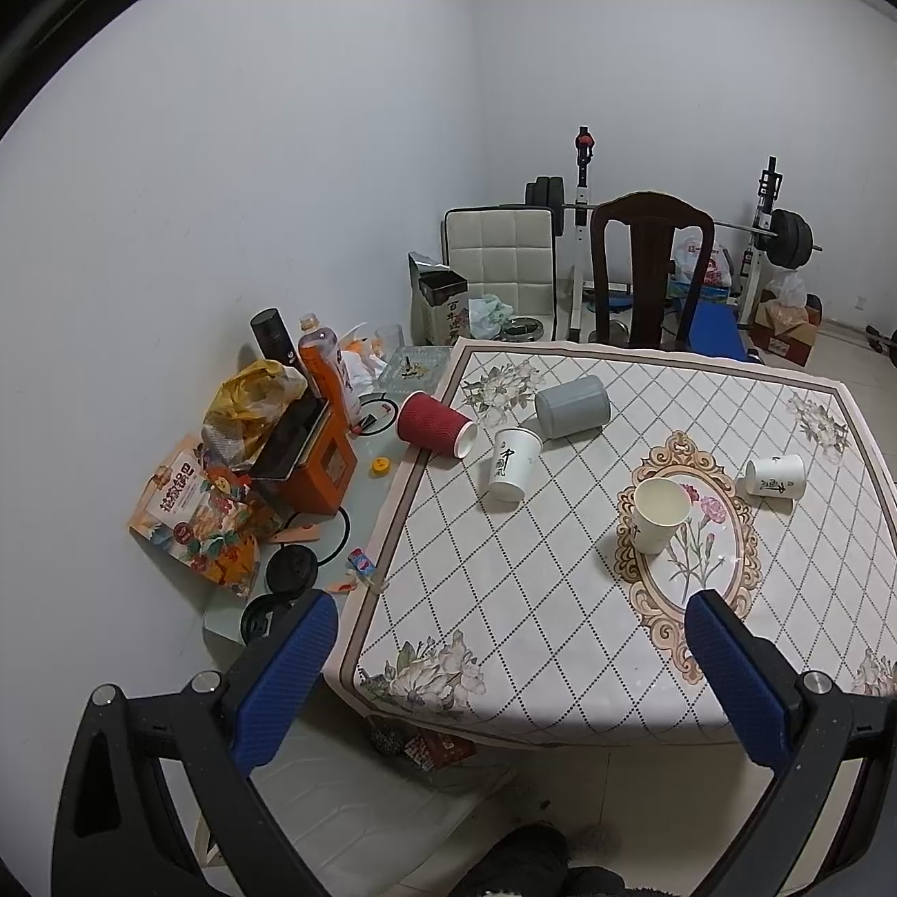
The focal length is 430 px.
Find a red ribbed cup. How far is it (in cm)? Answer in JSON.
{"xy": [434, 423], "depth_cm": 64.2}
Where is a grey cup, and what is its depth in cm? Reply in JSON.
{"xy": [573, 406], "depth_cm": 64.3}
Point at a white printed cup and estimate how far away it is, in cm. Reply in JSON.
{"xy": [774, 475], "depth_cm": 54.9}
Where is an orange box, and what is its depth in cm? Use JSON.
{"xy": [314, 463], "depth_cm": 56.1}
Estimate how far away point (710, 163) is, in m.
1.667
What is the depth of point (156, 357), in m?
0.417
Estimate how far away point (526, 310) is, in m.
1.537
